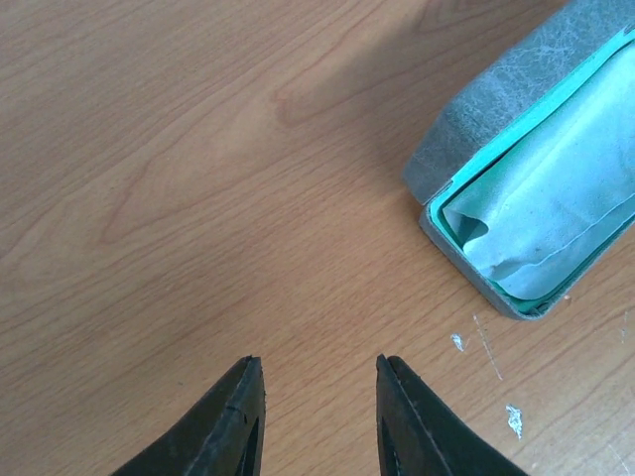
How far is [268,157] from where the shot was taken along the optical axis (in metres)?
0.194

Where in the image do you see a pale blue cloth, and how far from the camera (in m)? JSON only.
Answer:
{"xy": [556, 198], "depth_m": 0.181}

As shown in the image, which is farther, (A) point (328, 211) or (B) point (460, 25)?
(B) point (460, 25)

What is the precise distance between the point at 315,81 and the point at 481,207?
0.108 meters

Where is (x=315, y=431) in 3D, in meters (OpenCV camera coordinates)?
(0.000, 0.081, 0.162)

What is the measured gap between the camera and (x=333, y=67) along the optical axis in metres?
0.207

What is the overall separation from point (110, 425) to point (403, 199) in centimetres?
16.5

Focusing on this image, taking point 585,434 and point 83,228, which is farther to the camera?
point 83,228

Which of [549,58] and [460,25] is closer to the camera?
[549,58]

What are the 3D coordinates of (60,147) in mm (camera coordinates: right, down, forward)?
(-131, -48, 198)

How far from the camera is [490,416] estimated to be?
0.162 metres

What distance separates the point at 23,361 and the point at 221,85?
6.38 inches

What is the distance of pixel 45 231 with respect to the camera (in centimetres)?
18.7

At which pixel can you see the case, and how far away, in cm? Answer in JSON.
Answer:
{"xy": [476, 119], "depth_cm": 10.7}

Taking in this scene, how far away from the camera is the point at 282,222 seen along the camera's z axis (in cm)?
18.6

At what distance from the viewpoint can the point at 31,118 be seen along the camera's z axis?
0.203 meters

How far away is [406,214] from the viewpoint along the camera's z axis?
185 mm

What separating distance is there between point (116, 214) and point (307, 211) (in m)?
0.093

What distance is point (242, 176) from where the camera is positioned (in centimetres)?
19.2
